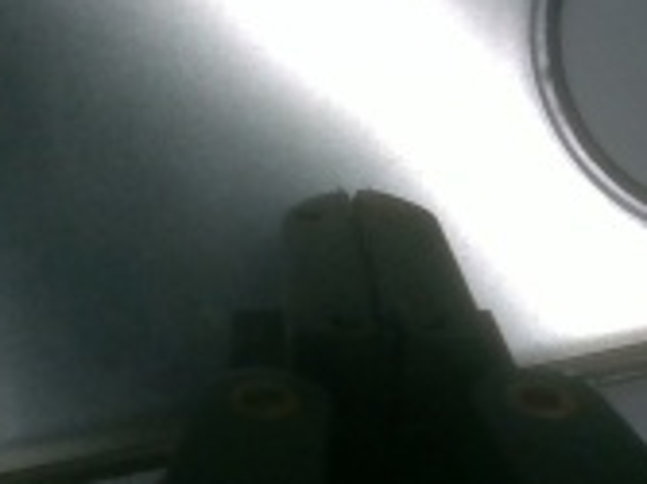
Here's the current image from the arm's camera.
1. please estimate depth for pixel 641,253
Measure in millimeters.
121 millimeters
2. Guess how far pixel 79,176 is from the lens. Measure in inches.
4.6 inches
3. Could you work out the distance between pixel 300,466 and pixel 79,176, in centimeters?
6.9 centimeters
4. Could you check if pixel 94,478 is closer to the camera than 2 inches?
no
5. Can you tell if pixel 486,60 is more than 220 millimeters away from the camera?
no
